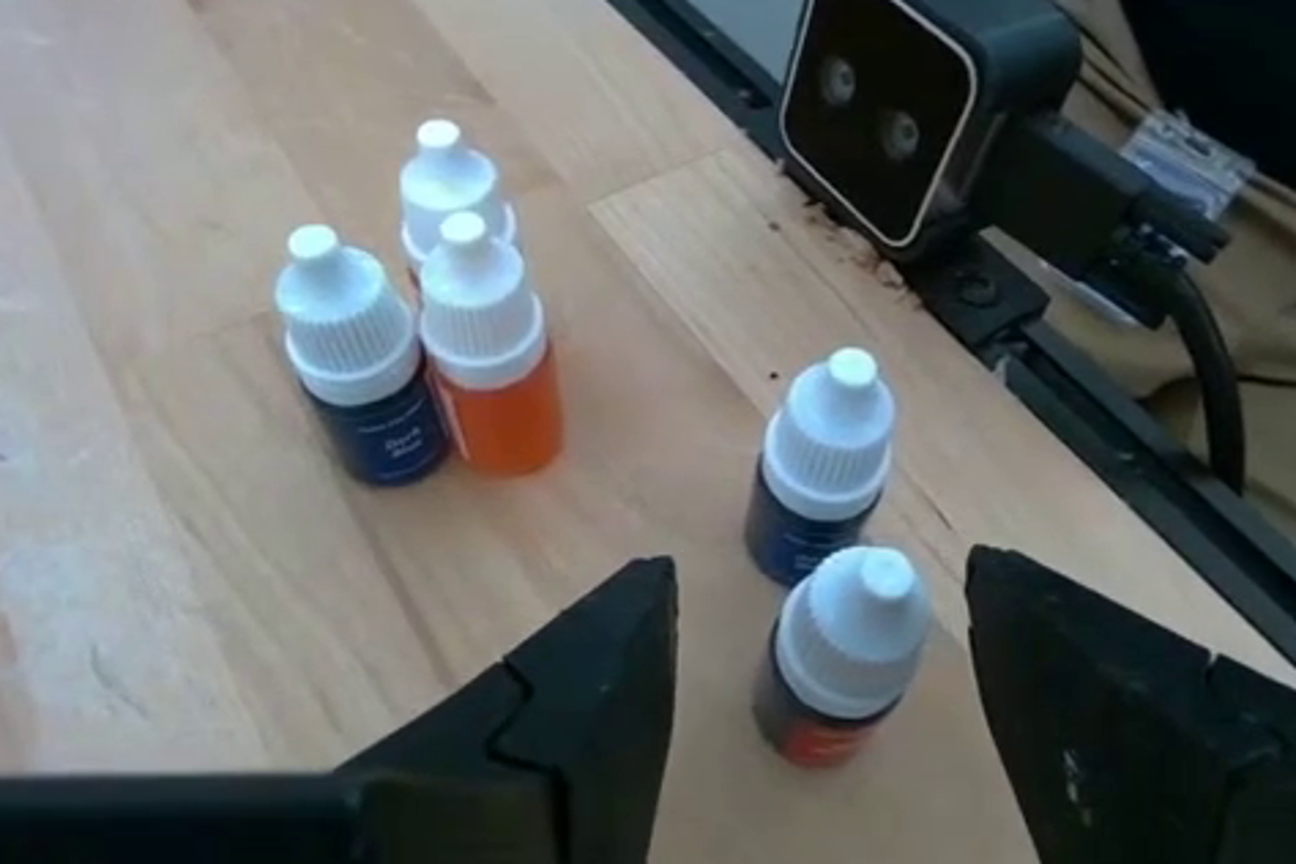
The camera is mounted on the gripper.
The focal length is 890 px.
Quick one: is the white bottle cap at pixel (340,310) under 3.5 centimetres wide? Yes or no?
Yes

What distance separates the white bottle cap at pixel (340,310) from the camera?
11.7 centimetres

